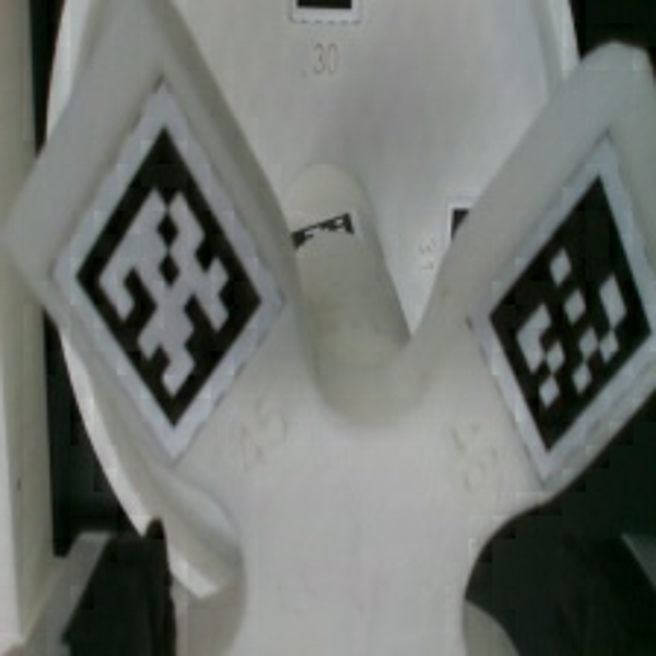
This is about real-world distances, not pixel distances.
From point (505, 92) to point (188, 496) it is 16.5 cm.
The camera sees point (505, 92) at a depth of 17.9 cm.
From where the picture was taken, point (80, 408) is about 18.5 cm away.
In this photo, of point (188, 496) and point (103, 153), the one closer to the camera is point (103, 153).
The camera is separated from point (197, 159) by 6.7 cm.
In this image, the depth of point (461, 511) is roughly 8.3 cm.
